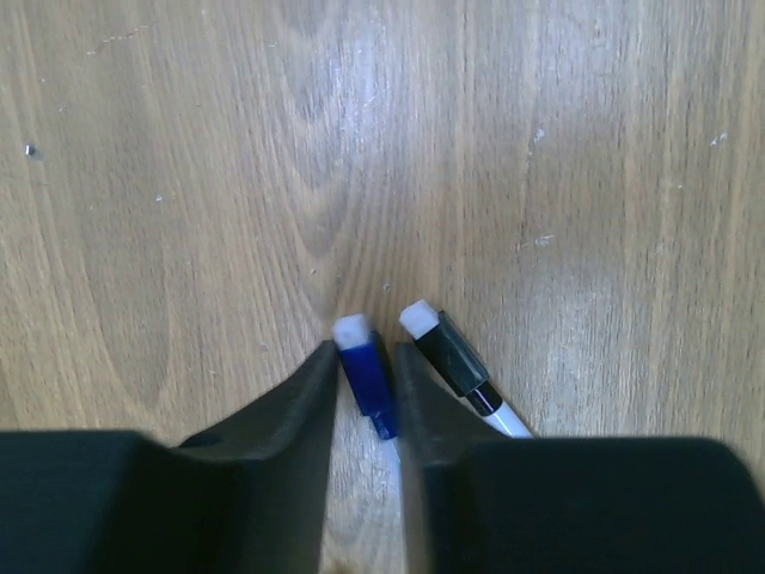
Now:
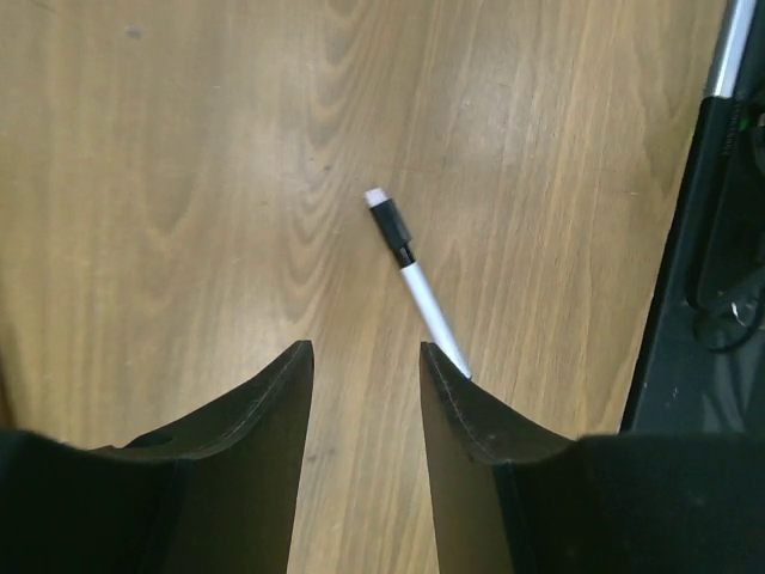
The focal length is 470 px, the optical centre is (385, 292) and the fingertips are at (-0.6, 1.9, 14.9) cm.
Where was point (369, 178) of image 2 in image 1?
[406, 287]
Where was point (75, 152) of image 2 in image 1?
[19, 326]
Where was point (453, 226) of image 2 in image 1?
[558, 332]
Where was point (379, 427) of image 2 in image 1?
out of view
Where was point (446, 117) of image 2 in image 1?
[513, 158]
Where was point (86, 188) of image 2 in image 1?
[44, 368]
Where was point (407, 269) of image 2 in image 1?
[492, 417]
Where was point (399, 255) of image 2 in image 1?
[475, 401]
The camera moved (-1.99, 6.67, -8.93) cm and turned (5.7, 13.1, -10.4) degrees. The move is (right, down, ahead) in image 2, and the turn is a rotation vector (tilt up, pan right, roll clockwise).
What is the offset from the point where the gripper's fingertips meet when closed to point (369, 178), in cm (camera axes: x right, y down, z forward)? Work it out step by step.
Match in image 1: (406, 287)
Lens distortion: small
With the camera's turn undone = (406, 287) rotated by (-5.7, -13.1, 10.4) degrees = (294, 328)
Parallax in y = 328 - 178 = 150 px
Pixels from centre = 328 - 292 = 36 px
Depth = (focal length * move down - pixels from centre * move ahead) / parallax = (470 * 6.67 - 36 * (-8.93)) / 150 = (3134.9 - (-321.48)) / 150 = 3456.38 / 150 = 23.0 cm
Right of the camera = (x - centre x) * depth / focal length = (369 - 385) * 23.0 / 470 = -0.8 cm
Down from the camera = (y - centre y) * depth / focal length = (178 - 292) * 23.0 / 470 = -5.6 cm
From the fingertips = (right, down, depth) - fingertips = (-0.8, -5.6, 23.0) - (-0.6, 1.9, 14.9) = (-0.2, -7.5, 8.1) cm
Between the fingers? no
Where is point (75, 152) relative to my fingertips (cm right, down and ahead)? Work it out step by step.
Match in image 1: (19, 326)
Lens distortion: small
With the camera's turn undone = (19, 326) rotated by (-5.7, -13.1, 10.4) degrees = (-203, 292)
Parallax in x = -203 - 75 = -278 px
Pixels from centre = -203 - 385 = -588 px
Depth = (focal length * move right - pixels from centre * move ahead) / parallax = (470 * (-1.99) - (-588) * (-8.93)) / (-278) = (-935.3 - 5250.84) / (-278) = -6186.14 / (-278) = 22.3 cm
Right of the camera: about -15.0 cm
Down from the camera: about -6.7 cm
From the fingertips = (right, down, depth) - fingertips = (-15.0, -6.7, 22.3) - (-0.6, 1.9, 14.9) = (-14.4, -8.6, 7.4) cm
Between the fingers? no
